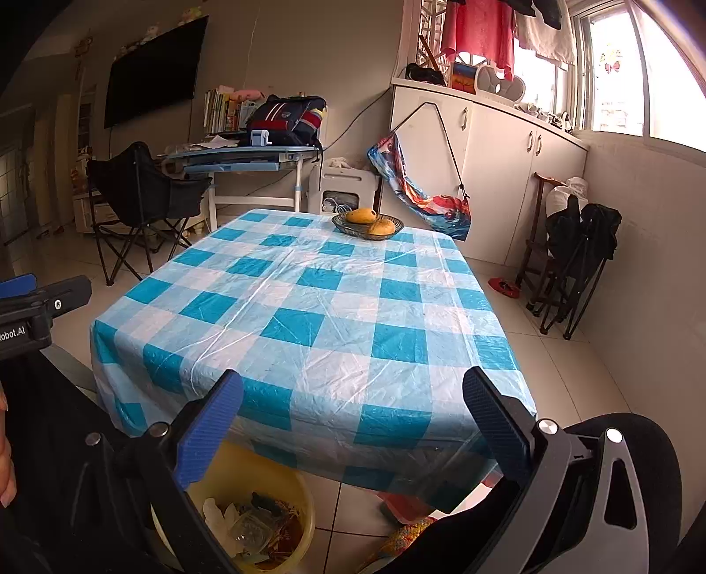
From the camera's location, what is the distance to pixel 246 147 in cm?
100.0

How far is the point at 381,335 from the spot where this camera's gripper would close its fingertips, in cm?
14.7

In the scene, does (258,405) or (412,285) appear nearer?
(258,405)

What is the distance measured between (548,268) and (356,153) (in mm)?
1208

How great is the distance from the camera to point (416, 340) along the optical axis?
0.271 metres

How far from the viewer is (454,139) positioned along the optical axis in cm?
111.7

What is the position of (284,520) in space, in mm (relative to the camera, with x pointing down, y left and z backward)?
(397, 122, -349)

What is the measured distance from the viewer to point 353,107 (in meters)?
1.285

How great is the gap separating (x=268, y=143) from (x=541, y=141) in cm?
139.5

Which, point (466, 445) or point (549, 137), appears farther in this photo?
point (549, 137)

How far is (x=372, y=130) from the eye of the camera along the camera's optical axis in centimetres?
134.4

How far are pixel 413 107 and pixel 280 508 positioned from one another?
154.1 centimetres

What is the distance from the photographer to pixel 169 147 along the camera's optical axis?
1.035 m

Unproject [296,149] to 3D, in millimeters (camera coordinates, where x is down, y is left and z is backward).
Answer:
(-628, 241, -1029)

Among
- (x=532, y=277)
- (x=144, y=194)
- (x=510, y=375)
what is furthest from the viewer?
(x=532, y=277)

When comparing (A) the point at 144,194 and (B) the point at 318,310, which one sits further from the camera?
(A) the point at 144,194

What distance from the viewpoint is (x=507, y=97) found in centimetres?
113.0

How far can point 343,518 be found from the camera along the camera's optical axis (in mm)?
409

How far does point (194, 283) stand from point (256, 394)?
204 millimetres

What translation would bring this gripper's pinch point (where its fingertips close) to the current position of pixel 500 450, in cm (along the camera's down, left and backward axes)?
(1.7, -5.0, 5.6)

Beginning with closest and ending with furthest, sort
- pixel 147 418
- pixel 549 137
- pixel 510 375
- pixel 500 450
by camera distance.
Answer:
pixel 500 450, pixel 510 375, pixel 147 418, pixel 549 137

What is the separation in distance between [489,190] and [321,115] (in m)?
0.933

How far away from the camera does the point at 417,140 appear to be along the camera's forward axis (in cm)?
114.9

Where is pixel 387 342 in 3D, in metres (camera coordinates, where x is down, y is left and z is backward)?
(0.046, -0.034, -0.265)

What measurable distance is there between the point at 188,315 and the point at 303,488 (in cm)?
24.4

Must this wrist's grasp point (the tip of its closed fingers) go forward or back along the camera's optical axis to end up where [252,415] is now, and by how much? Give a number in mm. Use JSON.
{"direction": "forward", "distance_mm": 79}

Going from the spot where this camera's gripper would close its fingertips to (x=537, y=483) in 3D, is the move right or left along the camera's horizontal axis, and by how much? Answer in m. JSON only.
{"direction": "right", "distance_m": 0.045}
